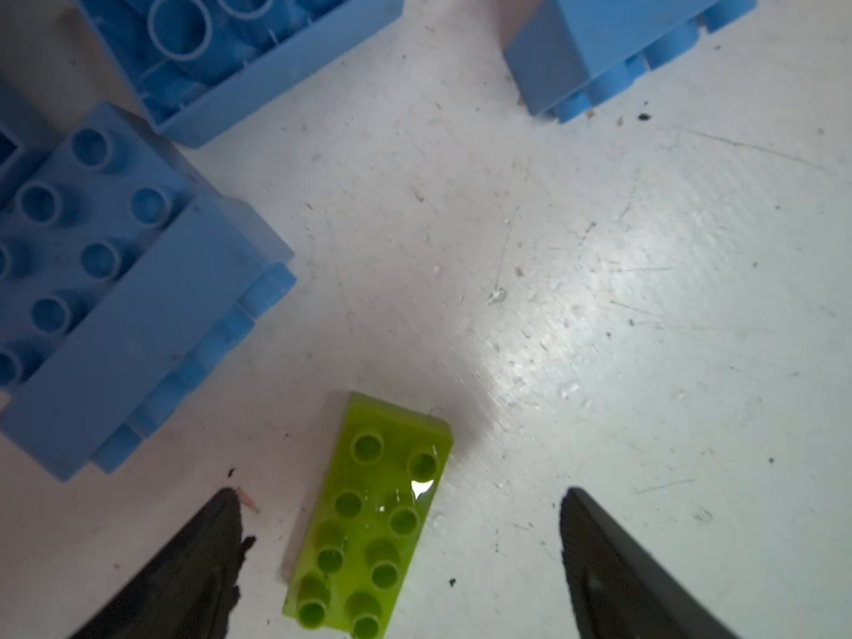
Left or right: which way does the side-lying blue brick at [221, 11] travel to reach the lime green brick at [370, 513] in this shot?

right

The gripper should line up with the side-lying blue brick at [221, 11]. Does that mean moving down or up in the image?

up

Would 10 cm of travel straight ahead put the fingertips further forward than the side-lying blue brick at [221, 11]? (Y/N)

Y

